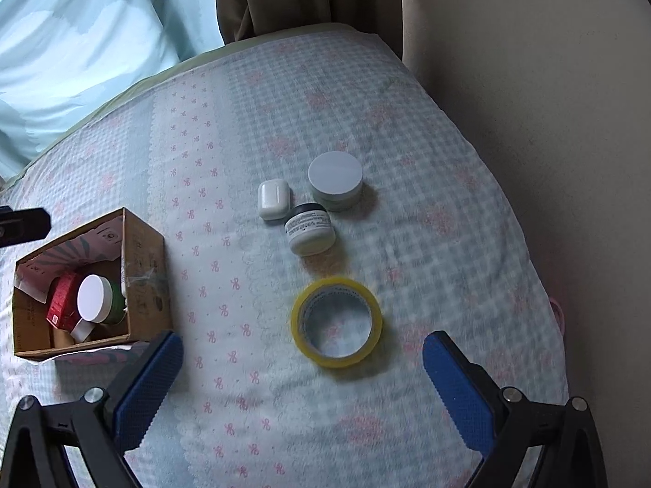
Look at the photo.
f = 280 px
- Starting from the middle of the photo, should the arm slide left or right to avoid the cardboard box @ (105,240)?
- Right.
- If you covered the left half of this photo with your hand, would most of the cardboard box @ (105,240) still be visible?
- No.
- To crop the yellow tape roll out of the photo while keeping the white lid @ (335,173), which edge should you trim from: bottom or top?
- Bottom.
